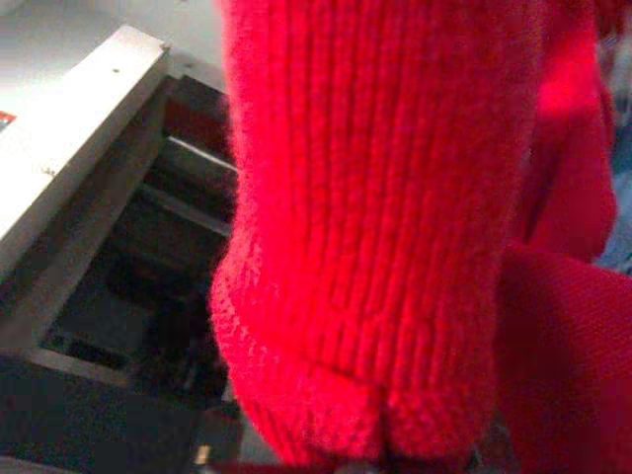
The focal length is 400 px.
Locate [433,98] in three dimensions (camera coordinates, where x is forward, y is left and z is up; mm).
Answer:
(74, -21, 26)

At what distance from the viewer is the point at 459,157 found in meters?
0.077

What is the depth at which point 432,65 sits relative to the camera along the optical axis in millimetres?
72

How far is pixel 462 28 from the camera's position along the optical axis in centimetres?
7.0

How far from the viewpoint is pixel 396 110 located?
0.074 meters

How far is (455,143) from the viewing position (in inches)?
3.01

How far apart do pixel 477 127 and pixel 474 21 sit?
0.061 feet

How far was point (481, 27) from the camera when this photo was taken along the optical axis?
0.233ft

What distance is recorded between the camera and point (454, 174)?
0.251ft

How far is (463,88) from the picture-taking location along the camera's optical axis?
0.245 ft

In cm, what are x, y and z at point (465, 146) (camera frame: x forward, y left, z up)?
(7.7, -2.8, 1.8)

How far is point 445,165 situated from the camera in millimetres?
76

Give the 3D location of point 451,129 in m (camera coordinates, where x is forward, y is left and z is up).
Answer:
(0.076, -0.025, 0.021)
